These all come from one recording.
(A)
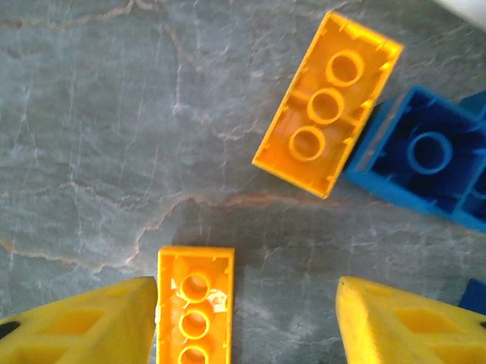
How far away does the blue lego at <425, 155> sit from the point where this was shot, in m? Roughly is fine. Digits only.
0.10

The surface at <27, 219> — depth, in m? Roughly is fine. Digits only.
0.14

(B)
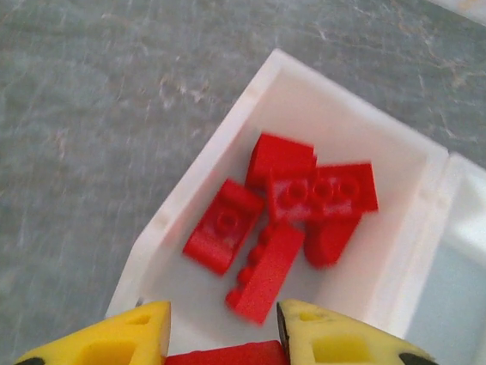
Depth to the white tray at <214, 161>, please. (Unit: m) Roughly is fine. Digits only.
0.18

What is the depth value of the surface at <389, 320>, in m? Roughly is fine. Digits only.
0.16

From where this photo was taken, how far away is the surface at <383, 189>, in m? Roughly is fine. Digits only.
0.23

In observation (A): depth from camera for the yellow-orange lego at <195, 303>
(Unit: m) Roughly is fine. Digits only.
0.13

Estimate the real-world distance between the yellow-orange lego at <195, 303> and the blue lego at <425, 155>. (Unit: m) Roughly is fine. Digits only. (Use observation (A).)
0.11

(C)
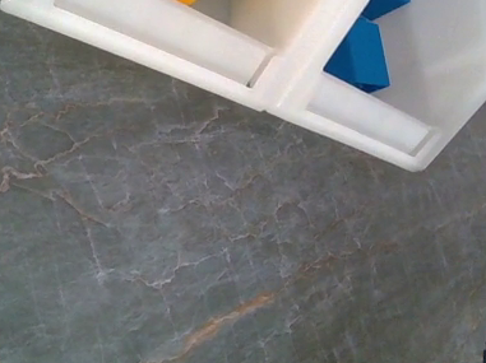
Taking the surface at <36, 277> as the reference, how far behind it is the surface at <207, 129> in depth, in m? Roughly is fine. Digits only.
0.06

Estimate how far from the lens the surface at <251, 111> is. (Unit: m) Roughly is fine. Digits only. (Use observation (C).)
0.27

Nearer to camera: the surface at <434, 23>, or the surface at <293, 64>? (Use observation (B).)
surface at <293, 64>

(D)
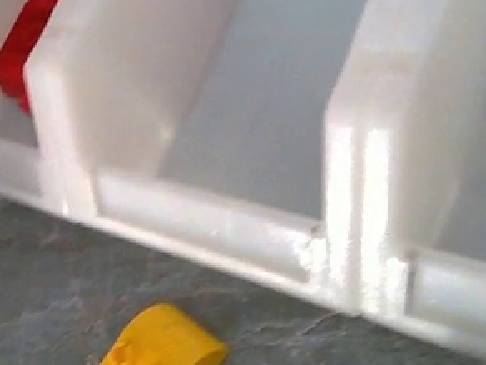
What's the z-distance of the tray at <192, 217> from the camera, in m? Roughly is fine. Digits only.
0.22

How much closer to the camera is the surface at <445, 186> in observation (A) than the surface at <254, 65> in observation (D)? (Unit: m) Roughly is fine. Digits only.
0.20

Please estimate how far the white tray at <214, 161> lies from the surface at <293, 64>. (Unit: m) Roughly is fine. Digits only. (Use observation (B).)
0.08

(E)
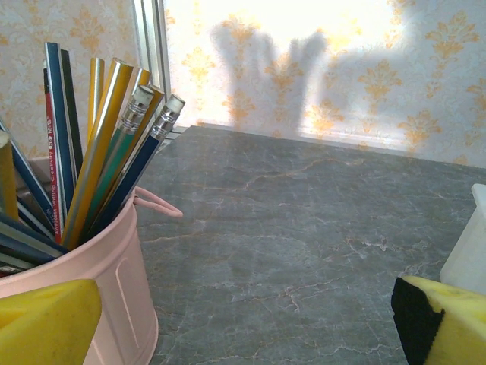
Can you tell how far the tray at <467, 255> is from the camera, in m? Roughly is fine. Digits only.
0.21

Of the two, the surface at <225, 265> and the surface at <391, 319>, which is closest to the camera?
surface at <391, 319>

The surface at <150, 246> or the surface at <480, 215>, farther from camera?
surface at <150, 246>

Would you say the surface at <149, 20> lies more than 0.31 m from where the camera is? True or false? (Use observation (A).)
false

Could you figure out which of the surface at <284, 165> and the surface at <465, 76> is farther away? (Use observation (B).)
surface at <465, 76>

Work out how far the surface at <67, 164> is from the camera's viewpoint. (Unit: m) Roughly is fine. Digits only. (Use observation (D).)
0.24

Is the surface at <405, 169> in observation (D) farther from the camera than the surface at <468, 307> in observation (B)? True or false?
false

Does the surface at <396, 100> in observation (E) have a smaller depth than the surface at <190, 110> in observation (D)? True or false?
false

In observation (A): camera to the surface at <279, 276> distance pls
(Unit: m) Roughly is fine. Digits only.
0.14

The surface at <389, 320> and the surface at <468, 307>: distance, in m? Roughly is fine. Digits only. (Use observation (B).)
0.13

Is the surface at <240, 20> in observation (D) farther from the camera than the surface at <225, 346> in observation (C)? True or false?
true

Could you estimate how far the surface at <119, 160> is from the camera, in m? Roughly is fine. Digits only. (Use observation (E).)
0.13

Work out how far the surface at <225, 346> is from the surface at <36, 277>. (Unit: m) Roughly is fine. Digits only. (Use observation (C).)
0.09

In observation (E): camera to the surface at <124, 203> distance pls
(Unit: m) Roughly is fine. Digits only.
0.14

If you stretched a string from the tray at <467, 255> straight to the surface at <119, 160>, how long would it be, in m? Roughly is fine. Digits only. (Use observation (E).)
0.23

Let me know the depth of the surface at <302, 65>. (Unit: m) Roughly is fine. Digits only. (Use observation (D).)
0.28

